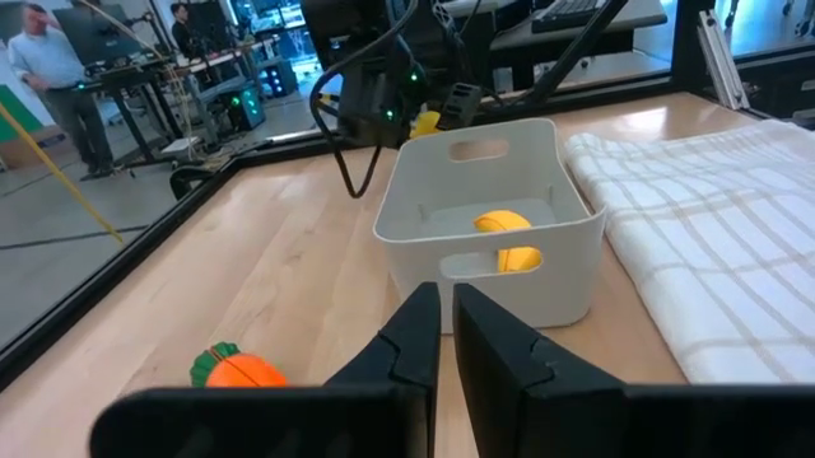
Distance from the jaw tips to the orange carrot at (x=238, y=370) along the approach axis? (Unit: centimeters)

The orange carrot at (x=238, y=370) is 10.5 cm ahead.

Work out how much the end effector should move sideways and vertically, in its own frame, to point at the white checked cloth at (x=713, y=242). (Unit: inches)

Move 7.8 in right and 1.9 in down.

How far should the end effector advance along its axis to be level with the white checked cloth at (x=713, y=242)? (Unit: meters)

Something like 0.168 m.

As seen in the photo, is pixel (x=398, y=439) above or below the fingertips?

In the photo, pixel (x=398, y=439) is below the fingertips.

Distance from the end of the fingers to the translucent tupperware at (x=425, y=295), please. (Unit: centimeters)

I estimate 1.6 cm.

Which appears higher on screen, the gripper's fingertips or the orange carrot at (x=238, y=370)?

The gripper's fingertips are higher in the photo.

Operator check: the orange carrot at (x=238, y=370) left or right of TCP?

Left, that's it.

